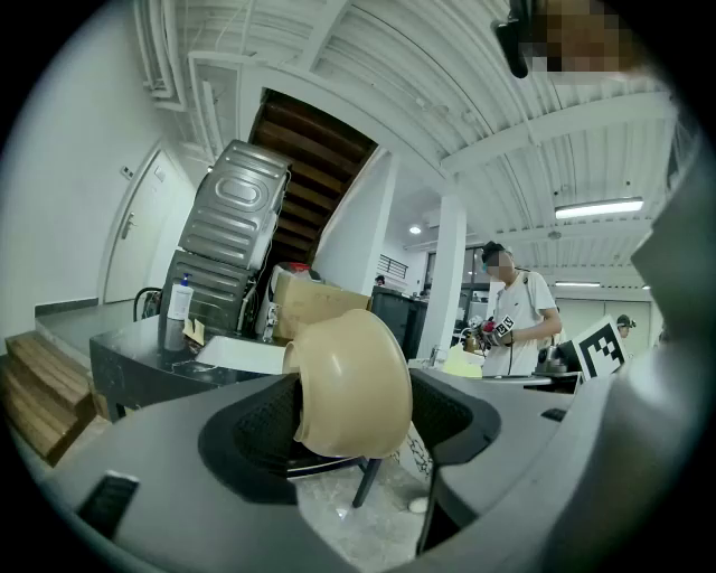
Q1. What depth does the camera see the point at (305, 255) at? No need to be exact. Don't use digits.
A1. Nine feet

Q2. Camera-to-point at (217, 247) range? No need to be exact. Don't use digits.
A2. Three feet

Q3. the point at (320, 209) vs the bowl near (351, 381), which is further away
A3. The point at (320, 209)

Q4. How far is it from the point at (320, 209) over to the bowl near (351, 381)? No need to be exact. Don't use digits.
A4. Eight feet

